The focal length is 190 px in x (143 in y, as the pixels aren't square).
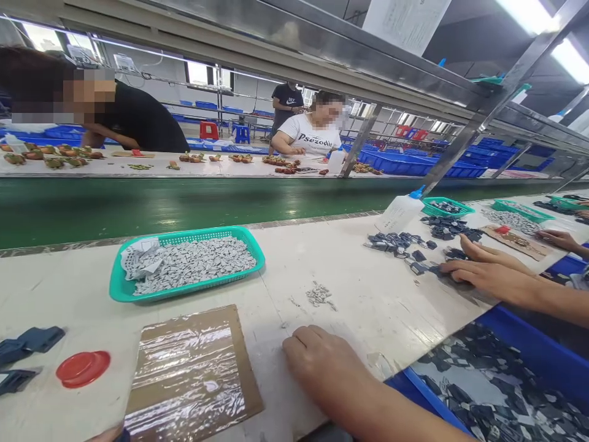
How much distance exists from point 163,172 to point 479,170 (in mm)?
2688

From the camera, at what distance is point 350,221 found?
0.63 metres

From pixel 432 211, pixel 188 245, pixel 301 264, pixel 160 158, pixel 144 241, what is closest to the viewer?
pixel 144 241

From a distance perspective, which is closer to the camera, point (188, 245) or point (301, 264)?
point (188, 245)

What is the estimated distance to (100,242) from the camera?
1.275ft

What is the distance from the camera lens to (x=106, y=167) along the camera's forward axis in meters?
0.71

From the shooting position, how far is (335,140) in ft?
4.78

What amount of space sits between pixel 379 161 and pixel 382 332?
4.692 ft

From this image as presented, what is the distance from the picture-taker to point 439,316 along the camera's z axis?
0.37 m

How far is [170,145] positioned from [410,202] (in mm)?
1219

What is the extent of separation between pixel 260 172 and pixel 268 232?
22.39 inches

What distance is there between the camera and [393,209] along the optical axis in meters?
0.55

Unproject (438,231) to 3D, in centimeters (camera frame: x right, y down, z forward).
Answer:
(48.2, 4.7, 64.6)

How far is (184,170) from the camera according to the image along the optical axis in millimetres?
816

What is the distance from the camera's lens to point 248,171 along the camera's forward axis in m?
0.93

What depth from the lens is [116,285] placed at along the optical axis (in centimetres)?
27.1

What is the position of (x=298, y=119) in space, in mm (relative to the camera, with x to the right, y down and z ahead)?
(29, -934, 1298)

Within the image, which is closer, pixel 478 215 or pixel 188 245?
pixel 188 245

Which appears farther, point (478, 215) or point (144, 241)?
point (478, 215)

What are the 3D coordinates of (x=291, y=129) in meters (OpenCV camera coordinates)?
(-0.023, -0.849, 1.311)

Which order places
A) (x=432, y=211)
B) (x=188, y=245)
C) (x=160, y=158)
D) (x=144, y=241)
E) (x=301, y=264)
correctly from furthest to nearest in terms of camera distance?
(x=160, y=158), (x=432, y=211), (x=301, y=264), (x=188, y=245), (x=144, y=241)

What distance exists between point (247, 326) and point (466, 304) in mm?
448

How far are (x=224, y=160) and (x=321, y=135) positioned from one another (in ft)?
2.56
